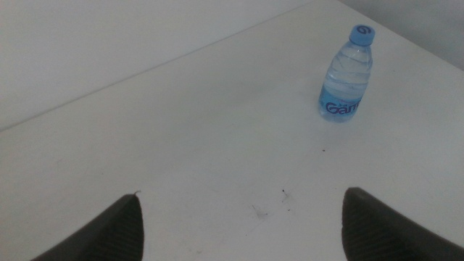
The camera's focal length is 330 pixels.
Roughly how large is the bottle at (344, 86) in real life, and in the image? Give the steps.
Real span ~ 16.1 cm
Opposite edges: (333, 121), (364, 25)
Span in pixels = sqrt((364 - 333)**2 + (121 - 25)**2) = 101 px
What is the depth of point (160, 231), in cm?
44.3
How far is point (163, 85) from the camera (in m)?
0.63
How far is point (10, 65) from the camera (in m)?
0.50
